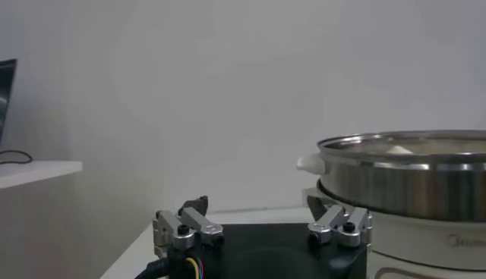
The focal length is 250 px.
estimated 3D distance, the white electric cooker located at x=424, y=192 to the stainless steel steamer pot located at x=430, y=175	20 millimetres
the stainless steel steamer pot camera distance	258 millimetres
